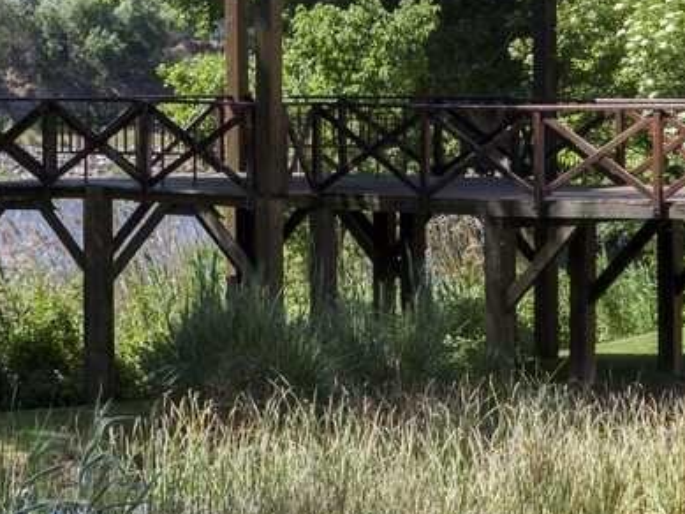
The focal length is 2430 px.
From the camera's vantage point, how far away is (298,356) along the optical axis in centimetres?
1932

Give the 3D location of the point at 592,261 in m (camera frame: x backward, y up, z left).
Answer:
(-23.40, -0.04, -2.42)

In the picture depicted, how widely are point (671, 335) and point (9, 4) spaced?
5164 cm

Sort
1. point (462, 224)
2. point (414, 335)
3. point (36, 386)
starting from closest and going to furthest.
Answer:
point (414, 335) → point (36, 386) → point (462, 224)

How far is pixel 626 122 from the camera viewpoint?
85.5ft

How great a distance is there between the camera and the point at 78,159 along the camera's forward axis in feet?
78.4

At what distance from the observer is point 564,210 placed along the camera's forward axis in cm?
2184

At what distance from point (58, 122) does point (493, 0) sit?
10182 mm

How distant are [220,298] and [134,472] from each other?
6.94 metres

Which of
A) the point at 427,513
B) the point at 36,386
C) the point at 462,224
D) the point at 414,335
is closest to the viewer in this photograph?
the point at 427,513

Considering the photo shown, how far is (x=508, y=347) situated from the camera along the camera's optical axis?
22405 millimetres

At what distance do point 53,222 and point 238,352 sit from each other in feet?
18.2

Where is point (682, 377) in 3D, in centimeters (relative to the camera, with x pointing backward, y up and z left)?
(-2388, -119, -336)

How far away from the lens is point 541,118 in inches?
867

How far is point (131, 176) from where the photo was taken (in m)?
24.5

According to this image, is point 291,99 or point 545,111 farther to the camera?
point 291,99

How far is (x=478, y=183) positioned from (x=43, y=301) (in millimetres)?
4821

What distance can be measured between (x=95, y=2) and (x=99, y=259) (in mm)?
50344

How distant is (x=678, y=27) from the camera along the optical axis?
2566 centimetres

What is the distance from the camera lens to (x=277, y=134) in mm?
23076

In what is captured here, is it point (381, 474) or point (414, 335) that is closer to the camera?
point (381, 474)

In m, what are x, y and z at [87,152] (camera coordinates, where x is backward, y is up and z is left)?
(-23.51, 1.00, 2.45)

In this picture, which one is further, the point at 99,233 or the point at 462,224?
the point at 462,224
